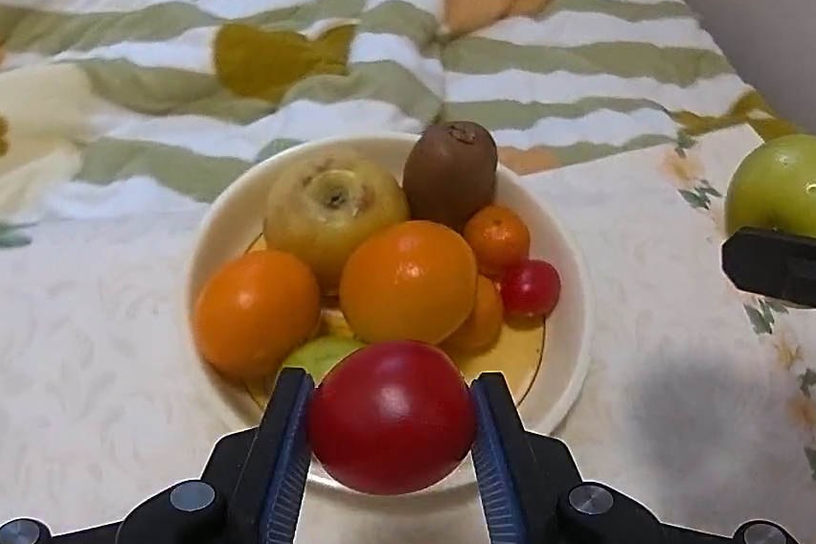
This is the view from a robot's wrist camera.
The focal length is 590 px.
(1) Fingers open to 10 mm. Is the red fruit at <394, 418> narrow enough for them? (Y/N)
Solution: N
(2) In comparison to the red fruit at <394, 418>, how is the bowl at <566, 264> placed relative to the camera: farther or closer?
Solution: farther
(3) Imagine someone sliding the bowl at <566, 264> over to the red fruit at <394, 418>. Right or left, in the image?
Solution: left
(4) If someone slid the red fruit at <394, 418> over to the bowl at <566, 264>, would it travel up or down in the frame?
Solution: up
